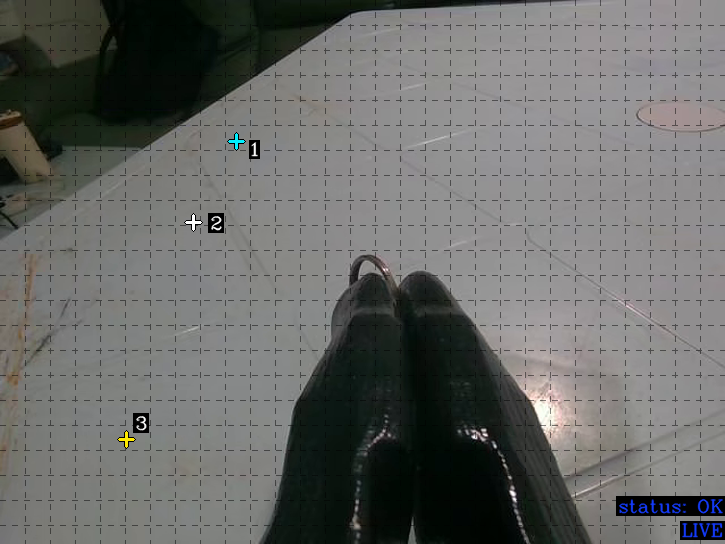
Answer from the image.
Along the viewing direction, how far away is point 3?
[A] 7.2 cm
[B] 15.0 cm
[B]
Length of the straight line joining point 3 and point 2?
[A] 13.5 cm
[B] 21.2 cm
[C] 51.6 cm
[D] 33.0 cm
[A]
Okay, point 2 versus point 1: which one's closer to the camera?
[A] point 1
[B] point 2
[B]
